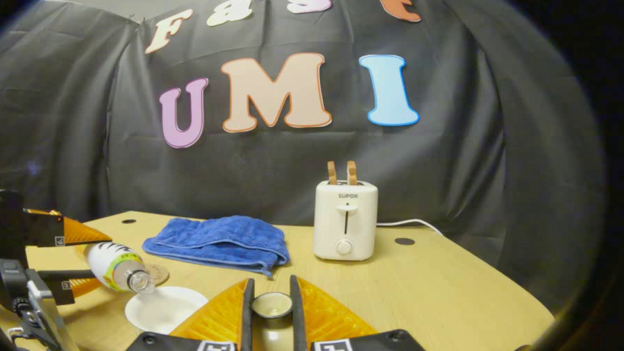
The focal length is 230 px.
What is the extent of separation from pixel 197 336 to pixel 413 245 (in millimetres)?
592

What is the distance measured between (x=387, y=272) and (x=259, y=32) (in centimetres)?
106.5

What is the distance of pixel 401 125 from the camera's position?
69.6 cm

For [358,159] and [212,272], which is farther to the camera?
[358,159]

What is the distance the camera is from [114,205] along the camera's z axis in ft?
2.826

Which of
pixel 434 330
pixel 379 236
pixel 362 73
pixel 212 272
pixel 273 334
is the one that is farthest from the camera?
pixel 362 73

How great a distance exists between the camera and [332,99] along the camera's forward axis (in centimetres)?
75.2

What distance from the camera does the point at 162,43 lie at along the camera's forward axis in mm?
822

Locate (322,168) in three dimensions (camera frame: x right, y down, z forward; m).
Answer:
(0.037, -0.029, 0.770)

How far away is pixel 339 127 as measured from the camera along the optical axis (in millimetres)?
755

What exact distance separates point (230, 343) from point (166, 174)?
3.280ft

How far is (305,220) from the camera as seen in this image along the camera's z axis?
0.782 meters

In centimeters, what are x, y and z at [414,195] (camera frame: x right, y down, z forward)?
(34.8, 7.1, 69.5)

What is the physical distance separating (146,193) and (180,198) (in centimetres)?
22.1

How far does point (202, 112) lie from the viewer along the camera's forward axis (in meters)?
0.801

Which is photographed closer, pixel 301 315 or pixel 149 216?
pixel 301 315

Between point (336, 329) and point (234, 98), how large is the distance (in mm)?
881

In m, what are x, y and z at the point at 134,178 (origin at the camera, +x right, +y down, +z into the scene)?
(-0.874, 0.000, 0.848)

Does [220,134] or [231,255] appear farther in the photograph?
[220,134]

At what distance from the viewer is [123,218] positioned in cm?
65.0

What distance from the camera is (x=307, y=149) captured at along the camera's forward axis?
77.2 centimetres

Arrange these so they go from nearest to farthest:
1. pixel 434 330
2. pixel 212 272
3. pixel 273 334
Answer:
pixel 273 334 → pixel 434 330 → pixel 212 272

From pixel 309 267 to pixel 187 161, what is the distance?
714 mm
